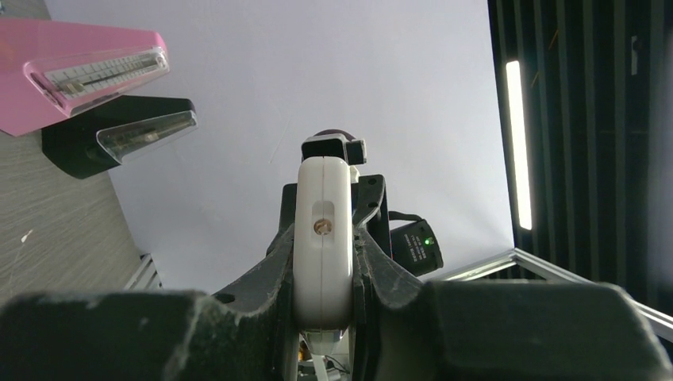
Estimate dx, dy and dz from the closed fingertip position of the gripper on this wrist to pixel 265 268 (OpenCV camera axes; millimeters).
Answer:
(-17, 3, -53)

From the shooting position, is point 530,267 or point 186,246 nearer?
point 186,246

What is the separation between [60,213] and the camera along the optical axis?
468 millimetres

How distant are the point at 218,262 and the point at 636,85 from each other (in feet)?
6.787

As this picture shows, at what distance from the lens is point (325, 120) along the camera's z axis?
0.787 m

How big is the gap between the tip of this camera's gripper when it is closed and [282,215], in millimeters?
140

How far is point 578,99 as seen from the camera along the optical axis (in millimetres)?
1930

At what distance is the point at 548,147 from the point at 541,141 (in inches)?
3.90

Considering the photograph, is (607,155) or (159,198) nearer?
(159,198)

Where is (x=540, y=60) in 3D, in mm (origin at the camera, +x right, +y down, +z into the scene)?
(1233, -790, 2056)

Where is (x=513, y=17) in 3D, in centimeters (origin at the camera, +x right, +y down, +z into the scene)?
(113.2, -111.0, 217.4)

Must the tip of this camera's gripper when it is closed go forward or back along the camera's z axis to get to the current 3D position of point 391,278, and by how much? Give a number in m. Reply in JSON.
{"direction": "back", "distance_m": 0.061}

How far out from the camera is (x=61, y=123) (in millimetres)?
478

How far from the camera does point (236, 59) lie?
714mm

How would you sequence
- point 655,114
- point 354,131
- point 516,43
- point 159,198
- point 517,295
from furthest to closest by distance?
1. point 516,43
2. point 655,114
3. point 354,131
4. point 159,198
5. point 517,295

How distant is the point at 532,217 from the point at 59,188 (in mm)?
2710

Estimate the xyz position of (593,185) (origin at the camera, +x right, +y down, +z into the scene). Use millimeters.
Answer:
(1471, -34, 1942)

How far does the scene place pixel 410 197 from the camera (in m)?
0.879

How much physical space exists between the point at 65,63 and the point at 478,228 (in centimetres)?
93.6

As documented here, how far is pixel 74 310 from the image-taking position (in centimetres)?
3.3

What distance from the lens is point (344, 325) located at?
9.1cm

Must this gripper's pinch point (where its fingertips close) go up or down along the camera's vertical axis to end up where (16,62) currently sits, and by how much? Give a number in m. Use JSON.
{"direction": "up", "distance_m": 0.155}

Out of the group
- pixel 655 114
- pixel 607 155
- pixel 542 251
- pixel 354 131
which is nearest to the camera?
pixel 354 131

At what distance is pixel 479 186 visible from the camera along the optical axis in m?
0.928

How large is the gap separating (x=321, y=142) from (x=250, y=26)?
51.4 centimetres

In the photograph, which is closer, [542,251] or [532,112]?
[532,112]

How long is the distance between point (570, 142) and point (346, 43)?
1854mm
